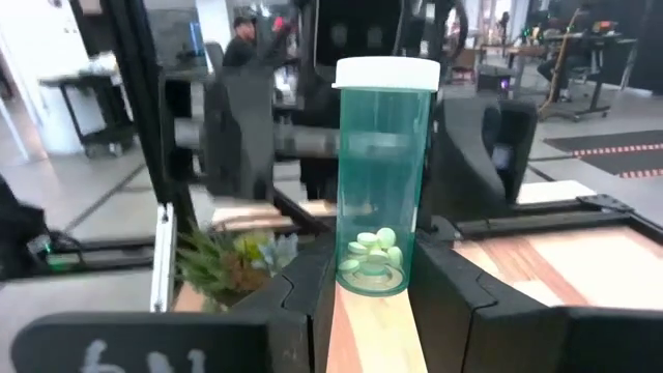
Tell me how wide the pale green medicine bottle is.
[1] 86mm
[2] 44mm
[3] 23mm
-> 3
